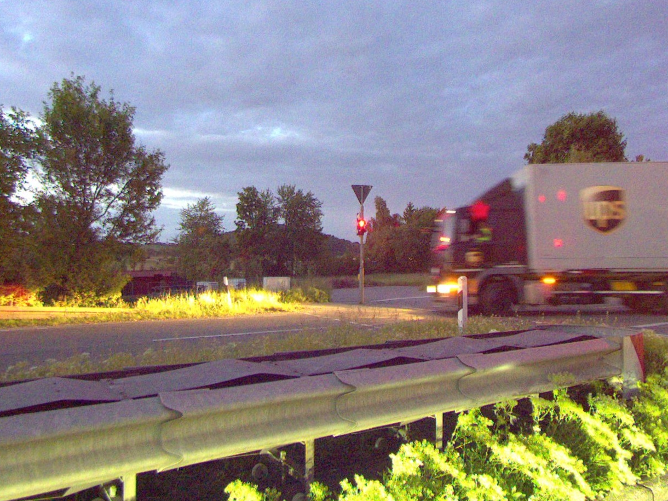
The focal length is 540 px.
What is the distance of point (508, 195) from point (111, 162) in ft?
39.0

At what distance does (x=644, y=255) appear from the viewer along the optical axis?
15.0m

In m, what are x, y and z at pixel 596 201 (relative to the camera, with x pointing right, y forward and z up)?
(7.04, 15.12, 1.28)

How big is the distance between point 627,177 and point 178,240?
61.0 meters

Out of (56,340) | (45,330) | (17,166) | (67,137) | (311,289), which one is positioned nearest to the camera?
(56,340)

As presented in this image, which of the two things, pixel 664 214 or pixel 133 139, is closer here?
pixel 664 214

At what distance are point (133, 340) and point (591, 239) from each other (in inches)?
472

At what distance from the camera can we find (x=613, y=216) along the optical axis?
15094 mm

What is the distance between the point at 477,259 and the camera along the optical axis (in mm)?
15149

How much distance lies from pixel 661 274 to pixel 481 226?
16.2ft

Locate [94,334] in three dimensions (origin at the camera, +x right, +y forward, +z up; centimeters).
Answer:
(-499, 1087, -169)

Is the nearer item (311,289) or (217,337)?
(217,337)

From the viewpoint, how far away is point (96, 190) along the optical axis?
16.6m

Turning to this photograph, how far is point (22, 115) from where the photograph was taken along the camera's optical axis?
15.2m

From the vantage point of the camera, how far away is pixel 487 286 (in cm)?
1506

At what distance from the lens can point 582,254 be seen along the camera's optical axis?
15.0 metres

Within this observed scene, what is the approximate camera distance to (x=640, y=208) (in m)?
15.1

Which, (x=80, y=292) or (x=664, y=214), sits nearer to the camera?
(x=664, y=214)

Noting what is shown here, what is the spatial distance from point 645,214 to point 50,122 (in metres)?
16.9

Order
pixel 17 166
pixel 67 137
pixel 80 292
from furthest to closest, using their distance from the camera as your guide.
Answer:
pixel 80 292
pixel 67 137
pixel 17 166

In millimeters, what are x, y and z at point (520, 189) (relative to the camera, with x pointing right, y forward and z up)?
(5139, 15351, 1614)

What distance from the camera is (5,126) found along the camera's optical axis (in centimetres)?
1405

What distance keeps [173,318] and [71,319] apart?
2.55 meters
